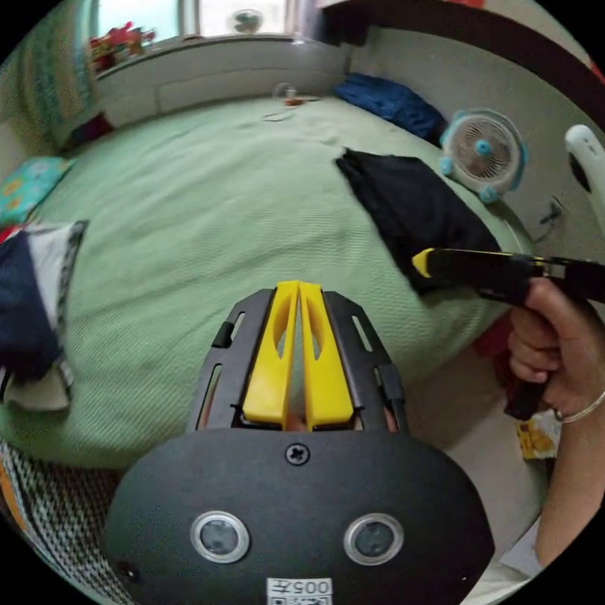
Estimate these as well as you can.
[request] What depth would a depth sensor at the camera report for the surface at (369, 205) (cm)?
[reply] about 40.8 cm
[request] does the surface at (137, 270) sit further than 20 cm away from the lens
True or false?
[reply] true
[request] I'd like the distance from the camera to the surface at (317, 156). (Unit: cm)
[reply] about 51.3 cm
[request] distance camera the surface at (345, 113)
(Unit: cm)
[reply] about 81.5 cm
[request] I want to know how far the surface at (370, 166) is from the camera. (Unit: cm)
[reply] about 46.1 cm
